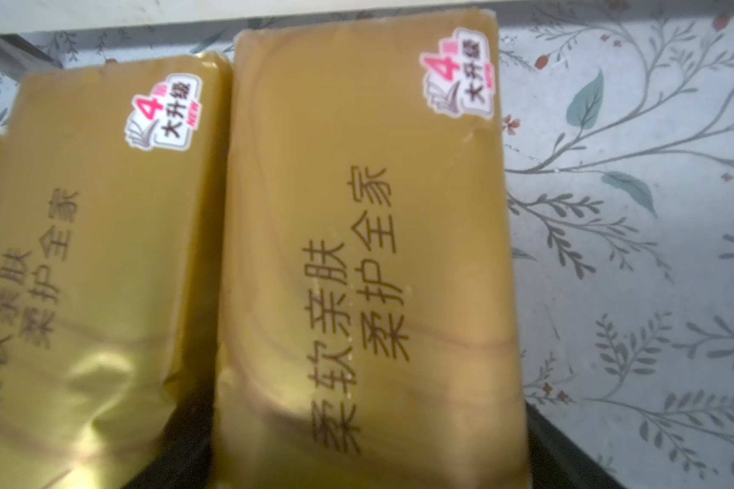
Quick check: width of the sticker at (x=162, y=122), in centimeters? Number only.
2.1
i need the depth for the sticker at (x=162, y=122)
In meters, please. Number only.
0.089
